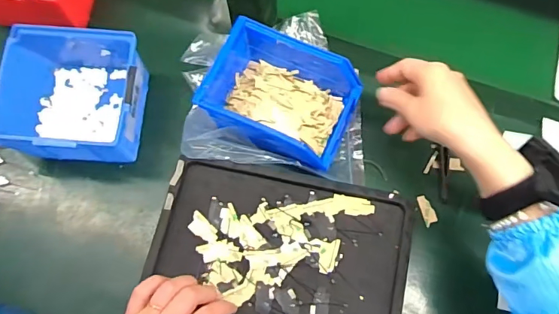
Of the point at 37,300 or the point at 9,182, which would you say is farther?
the point at 9,182

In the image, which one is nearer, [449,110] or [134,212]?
[449,110]

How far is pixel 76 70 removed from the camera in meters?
0.527

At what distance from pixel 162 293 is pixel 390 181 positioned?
25.5 cm

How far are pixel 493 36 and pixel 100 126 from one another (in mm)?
500

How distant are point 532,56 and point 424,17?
0.148 m

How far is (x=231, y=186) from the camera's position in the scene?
1.477ft

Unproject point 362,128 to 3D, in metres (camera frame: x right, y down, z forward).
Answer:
(0.095, -0.031, 0.477)

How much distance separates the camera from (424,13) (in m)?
0.568

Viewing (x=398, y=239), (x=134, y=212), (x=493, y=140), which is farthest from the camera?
(x=134, y=212)

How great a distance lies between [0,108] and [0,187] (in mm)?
84

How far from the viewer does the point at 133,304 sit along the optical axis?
37.5 cm

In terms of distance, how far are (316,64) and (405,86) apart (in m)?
0.095

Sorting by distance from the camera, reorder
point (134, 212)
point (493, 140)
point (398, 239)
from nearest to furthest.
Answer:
1. point (493, 140)
2. point (398, 239)
3. point (134, 212)

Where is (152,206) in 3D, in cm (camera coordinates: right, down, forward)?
(-13.2, 5.3, 46.3)

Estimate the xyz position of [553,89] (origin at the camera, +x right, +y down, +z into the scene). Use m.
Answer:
(0.338, -0.083, 0.496)

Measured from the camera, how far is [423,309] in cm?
40.5

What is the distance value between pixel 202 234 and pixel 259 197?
0.068 m

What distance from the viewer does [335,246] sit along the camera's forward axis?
0.416 metres

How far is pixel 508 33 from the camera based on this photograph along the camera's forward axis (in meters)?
0.548

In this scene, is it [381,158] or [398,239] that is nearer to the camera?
[398,239]

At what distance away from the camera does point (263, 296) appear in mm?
402

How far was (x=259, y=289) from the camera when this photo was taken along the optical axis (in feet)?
1.328
